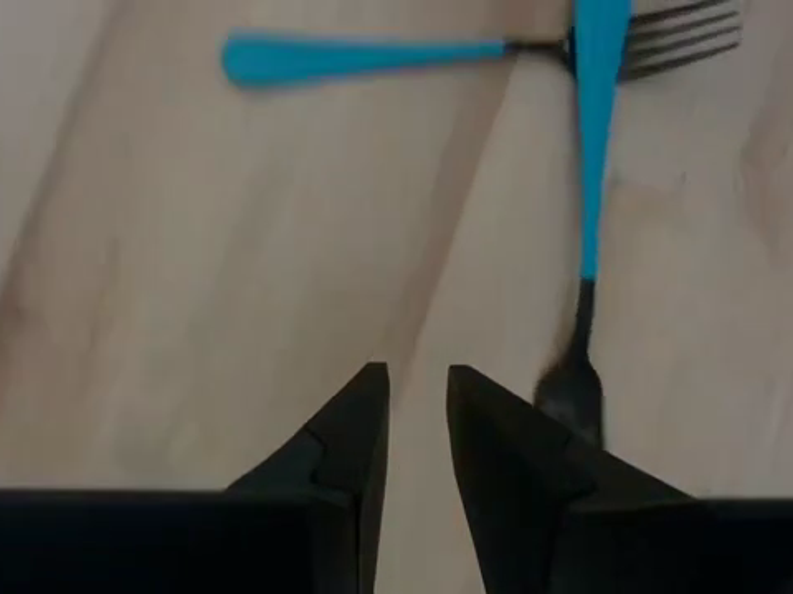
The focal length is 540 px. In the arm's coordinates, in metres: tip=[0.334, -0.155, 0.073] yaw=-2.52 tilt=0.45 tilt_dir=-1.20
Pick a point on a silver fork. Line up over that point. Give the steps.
Silver fork: pixel (676, 35)
Going straight down, the gripper lands at: (380, 377)
Gap right in the picture ≈ 0.111 m
Gap up in the picture ≈ 0.126 m
Picture right, in the arm's axes = (cos(yaw), sin(yaw)) = (cos(-2.52), sin(-2.52)) = (-0.813, -0.582)
Picture up, in the arm's axes = (-sin(yaw), cos(yaw)) = (0.582, -0.813)
Move = gap right * picture right + gap up * picture up = 0.111 * (-0.813, -0.582) + 0.126 * (0.582, -0.813) = (-0.017, -0.167) m
Goal = tip + move = (0.334, -0.155) + (-0.017, -0.167) = (0.317, -0.322) m
Length of the move = sqrt((-0.017)^2 + (-0.167)^2) = 0.168 m
Lined up to begin with (within 0.02 m)? 0.168 >= 0.02, so no
